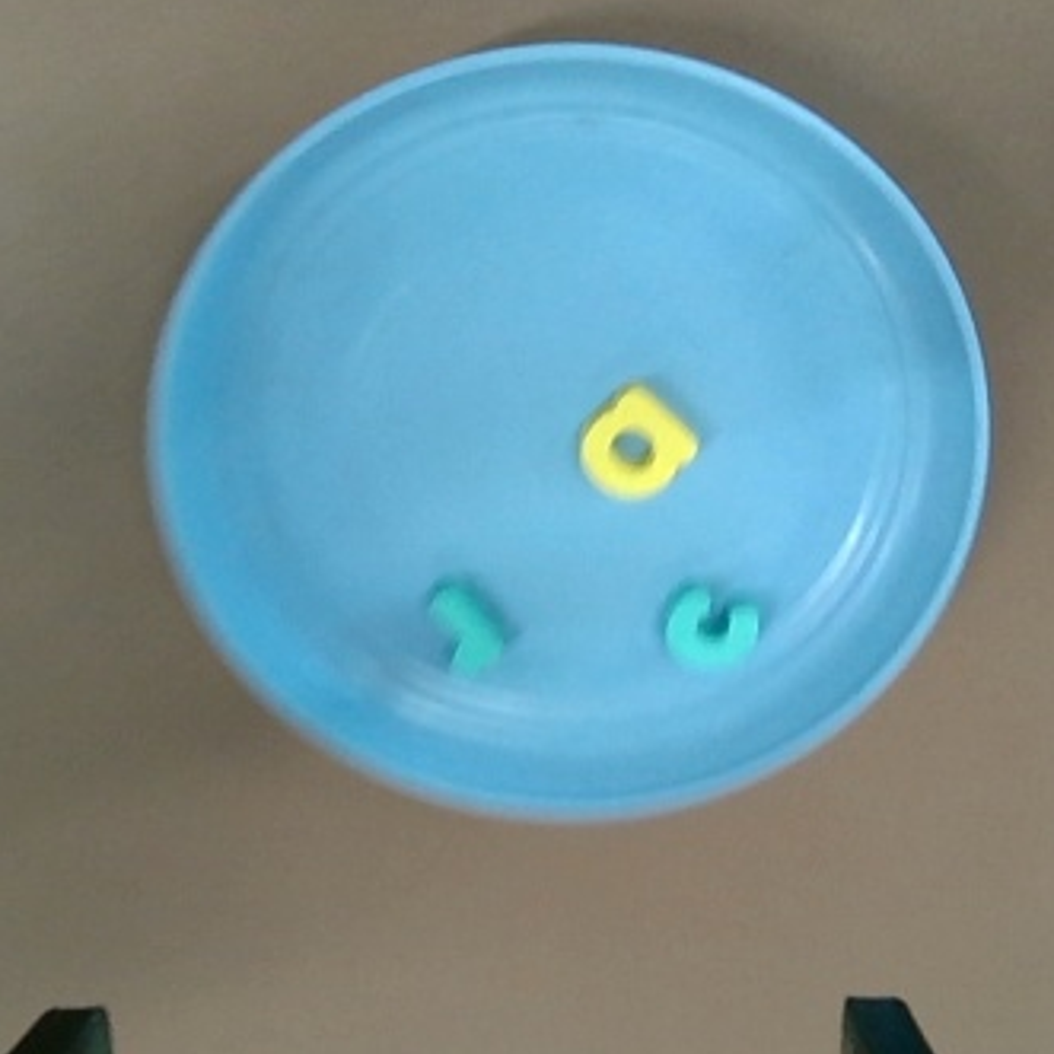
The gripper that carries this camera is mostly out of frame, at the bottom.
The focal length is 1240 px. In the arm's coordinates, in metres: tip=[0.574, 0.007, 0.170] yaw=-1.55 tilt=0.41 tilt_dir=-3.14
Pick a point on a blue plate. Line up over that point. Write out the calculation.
Blue plate: at (571, 383)
Going straight down, the gripper lands at: (525, 485)
Offset right in the picture ≈ 0.012 m
Offset up in the picture ≈ 0.027 m
Picture right, in the arm's axes = (cos(yaw), sin(yaw)) = (cos(-1.55), sin(-1.55)) = (0.021, -1.000)
Picture up, in the arm's axes = (-sin(yaw), cos(yaw)) = (1.000, 0.021)
Move = offset right * picture right + offset up * picture up = 0.012 * (0.021, -1.000) + 0.027 * (1.000, 0.021) = (0.027, -0.011) m
Target = tip + move = (0.574, 0.007) + (0.027, -0.011) = (0.601, -0.004) m
Length of the move = sqrt(0.027^2 + (-0.011)^2) = 0.029 m
Lined up already (within 0.02 m)? 0.029 >= 0.02, so no
